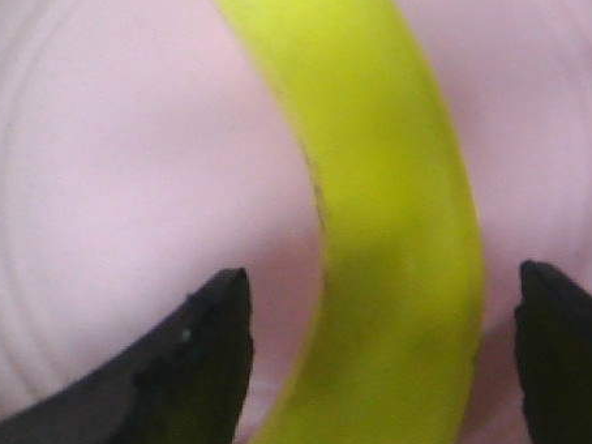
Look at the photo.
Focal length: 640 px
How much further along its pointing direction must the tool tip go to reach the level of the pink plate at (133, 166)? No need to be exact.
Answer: Still 61 mm.
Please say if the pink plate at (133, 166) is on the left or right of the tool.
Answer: Looks like left.
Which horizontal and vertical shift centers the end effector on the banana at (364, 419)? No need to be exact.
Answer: Move 3 mm left and 30 mm down.
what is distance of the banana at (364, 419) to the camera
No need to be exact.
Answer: Roughly 139 mm.
